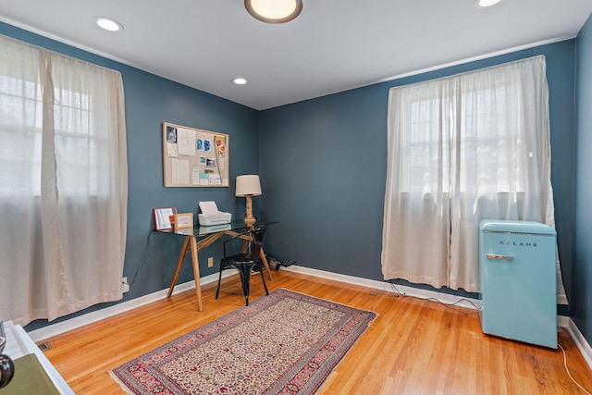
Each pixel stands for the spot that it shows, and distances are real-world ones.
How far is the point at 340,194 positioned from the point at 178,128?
6.90 feet

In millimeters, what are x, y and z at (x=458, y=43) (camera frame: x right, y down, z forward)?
(1379, -1312, 2326)

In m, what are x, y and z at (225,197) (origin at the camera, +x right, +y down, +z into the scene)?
(-0.97, 0.00, 3.75)

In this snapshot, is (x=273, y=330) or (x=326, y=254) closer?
(x=273, y=330)

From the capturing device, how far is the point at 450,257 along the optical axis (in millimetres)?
2732

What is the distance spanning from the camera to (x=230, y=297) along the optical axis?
303 cm

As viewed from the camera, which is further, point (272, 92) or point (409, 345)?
point (272, 92)

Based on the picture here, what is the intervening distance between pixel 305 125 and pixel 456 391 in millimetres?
3198

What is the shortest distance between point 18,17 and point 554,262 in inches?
167

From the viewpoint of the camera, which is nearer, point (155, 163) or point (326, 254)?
point (155, 163)

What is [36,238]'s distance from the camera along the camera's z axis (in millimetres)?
2131

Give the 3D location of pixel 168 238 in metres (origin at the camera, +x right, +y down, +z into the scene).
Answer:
(-1.44, 0.46, 3.11)

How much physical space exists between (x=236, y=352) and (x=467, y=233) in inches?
90.8

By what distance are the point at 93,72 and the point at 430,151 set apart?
325cm

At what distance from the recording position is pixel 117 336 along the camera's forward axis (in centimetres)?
223

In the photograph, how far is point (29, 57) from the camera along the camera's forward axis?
2.07 m

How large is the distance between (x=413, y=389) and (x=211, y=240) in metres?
2.28

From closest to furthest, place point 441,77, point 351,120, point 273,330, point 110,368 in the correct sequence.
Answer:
point 110,368, point 273,330, point 441,77, point 351,120

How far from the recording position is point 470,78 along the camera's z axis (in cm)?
261

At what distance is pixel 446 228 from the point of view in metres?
2.76

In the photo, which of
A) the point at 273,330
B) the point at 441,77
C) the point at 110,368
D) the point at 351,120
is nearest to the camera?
the point at 110,368

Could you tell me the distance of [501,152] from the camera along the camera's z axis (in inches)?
97.6

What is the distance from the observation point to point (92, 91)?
240 centimetres
